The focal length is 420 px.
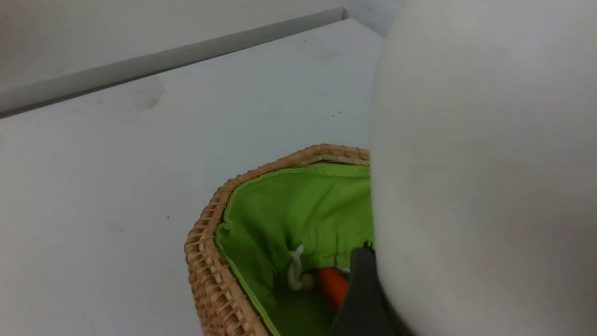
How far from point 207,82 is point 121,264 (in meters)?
0.338

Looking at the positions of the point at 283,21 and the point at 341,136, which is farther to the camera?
the point at 283,21

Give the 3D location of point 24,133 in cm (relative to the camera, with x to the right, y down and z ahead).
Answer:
(-36.9, -5.5, 55.5)

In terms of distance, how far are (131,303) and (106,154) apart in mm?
225

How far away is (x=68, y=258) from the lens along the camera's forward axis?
1.348 feet

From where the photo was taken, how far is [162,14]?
0.805 meters

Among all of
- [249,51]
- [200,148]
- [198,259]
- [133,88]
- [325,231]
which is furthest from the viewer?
[249,51]

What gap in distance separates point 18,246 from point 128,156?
0.505 feet

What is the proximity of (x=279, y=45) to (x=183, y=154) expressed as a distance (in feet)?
1.051

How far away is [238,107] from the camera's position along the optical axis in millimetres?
605

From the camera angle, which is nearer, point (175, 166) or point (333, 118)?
point (175, 166)

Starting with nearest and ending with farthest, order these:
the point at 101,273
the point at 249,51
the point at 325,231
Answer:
the point at 325,231 < the point at 101,273 < the point at 249,51

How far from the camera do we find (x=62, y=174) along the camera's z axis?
49.8 centimetres

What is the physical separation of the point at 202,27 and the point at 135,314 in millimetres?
570

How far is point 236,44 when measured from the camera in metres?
0.778

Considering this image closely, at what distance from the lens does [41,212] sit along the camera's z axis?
45.4cm

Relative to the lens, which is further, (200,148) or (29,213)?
(200,148)

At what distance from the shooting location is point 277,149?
1.761ft

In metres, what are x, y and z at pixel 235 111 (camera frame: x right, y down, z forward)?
(-0.102, -0.091, 0.597)

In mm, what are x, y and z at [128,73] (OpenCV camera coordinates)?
(-300, -172, 713)

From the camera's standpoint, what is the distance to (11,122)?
572 millimetres

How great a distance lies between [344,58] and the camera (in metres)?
0.715

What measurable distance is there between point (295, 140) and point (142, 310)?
27.5 centimetres
